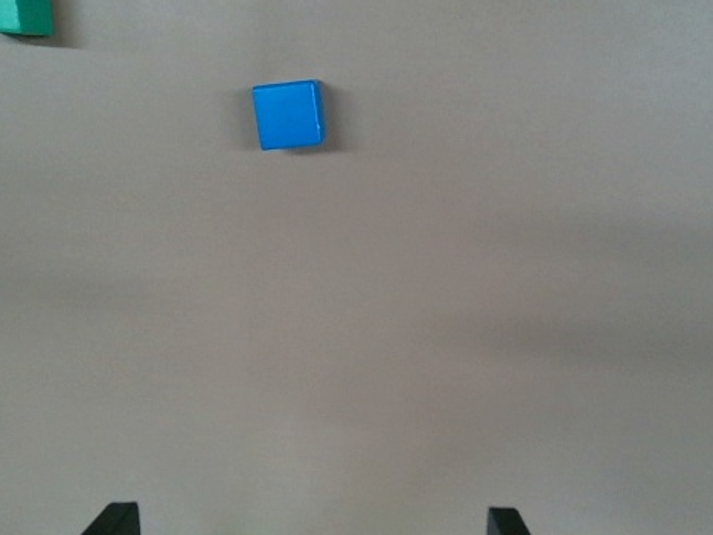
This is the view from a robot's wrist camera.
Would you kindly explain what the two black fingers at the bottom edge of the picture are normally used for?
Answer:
They are normally used for gripping and holding objects.
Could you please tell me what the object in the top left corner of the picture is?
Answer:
A green block
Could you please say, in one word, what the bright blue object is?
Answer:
Block
Estimate the camera's range to the surface at [680, 357]. Report lengths in cm. A rough figure will do.
Answer:
Roughly 58 cm
How far is the blue block at [290, 113] from where the picture was taken? Report lengths in cm. A rough figure will do.
Answer:
Roughly 48 cm
What's the straight distance from the surface at [680, 357] over to the surface at [392, 522]? Report lengths in cm. A rough figure will do.
Answer:
Roughly 36 cm
Can you estimate how far the surface at [462, 294] is from the blue block at [290, 113]? Report lengths in cm. A rough figure will do.
Answer:
Roughly 23 cm
